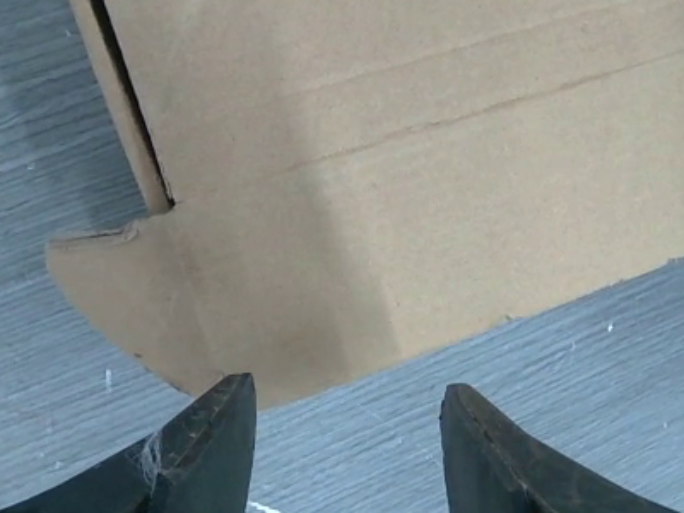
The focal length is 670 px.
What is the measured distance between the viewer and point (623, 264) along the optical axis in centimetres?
19.1

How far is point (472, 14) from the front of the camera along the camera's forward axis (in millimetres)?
175

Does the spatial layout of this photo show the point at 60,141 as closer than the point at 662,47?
No

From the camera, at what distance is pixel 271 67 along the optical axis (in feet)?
0.538

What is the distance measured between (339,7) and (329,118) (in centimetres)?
2.6

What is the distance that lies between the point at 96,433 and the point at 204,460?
0.151 metres

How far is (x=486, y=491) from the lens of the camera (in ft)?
0.307

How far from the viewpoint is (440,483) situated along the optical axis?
0.272 meters

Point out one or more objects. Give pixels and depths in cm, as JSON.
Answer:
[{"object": "box", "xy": [488, 117], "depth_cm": 17.8}]

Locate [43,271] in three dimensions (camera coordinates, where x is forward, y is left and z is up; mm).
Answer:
(218, 97, -5)

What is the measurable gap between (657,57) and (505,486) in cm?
15.0

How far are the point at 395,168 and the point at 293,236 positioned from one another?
3.2cm

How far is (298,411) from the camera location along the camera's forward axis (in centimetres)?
25.0

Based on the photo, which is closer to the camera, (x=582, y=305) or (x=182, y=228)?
(x=182, y=228)

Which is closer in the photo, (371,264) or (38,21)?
(371,264)

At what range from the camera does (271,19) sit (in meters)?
0.163

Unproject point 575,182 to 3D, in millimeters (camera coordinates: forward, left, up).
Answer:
(185, -64, 20)

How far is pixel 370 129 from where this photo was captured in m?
0.171
